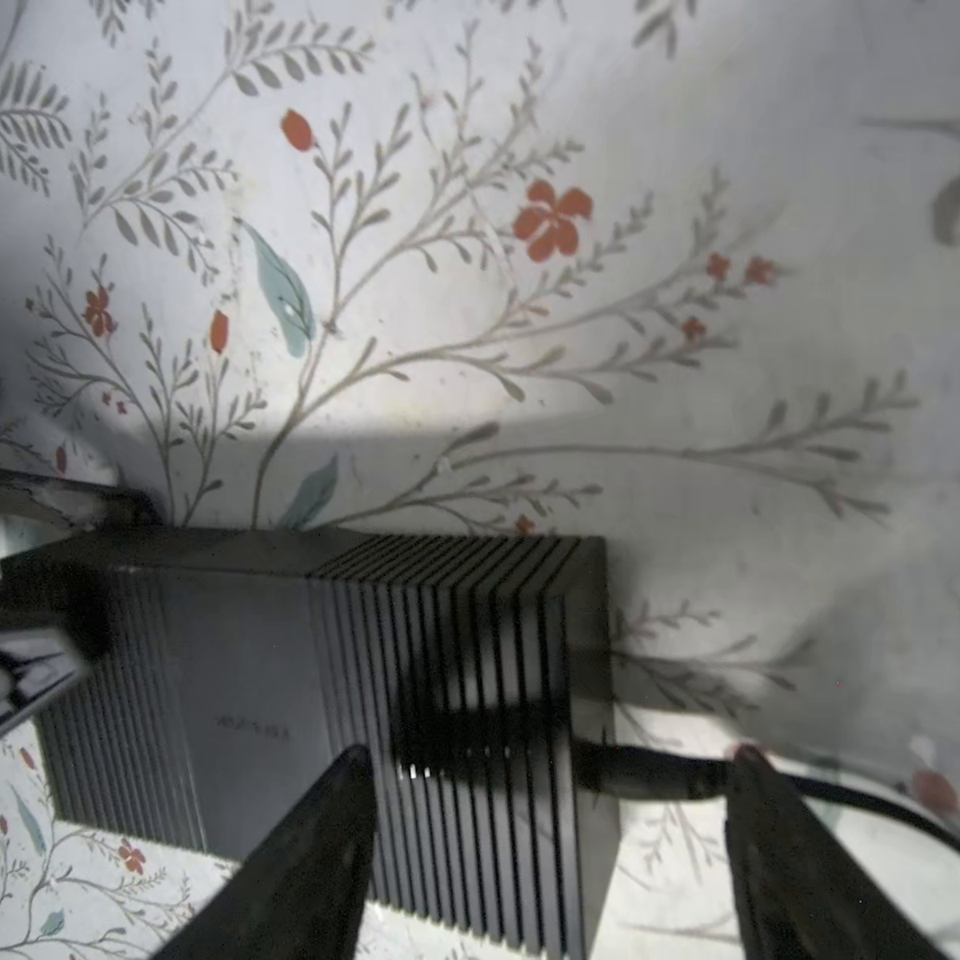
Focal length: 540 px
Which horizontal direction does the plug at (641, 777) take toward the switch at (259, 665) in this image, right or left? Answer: Left
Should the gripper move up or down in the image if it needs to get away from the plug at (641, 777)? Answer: Up
